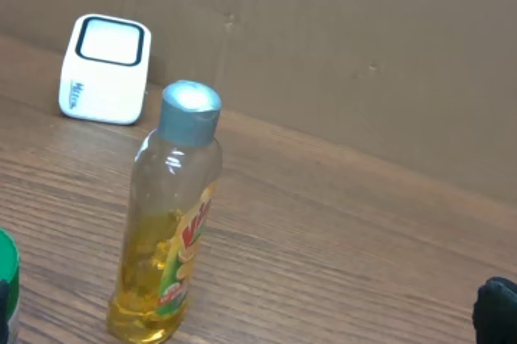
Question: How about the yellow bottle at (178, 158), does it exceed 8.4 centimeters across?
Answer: nope

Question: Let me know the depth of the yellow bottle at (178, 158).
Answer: 240 millimeters

